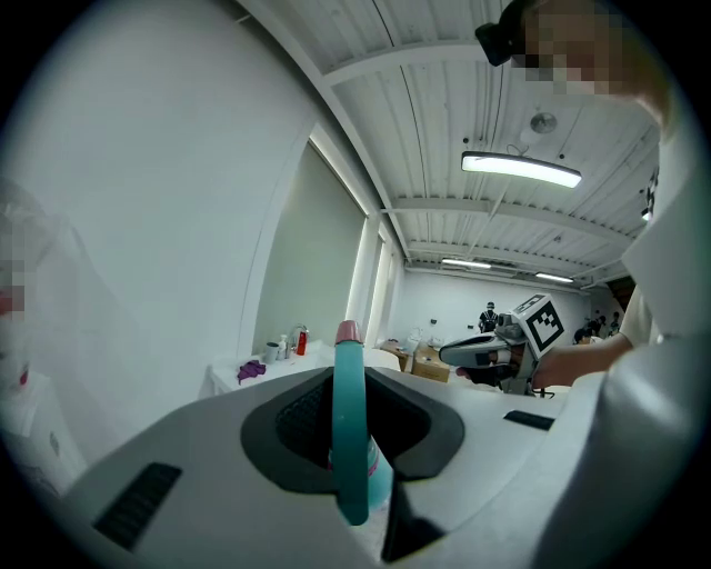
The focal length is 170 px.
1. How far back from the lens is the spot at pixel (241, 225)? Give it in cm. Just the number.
70
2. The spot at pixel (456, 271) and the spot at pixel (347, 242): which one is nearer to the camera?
spot at pixel (347, 242)
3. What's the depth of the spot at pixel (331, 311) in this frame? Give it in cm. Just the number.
191
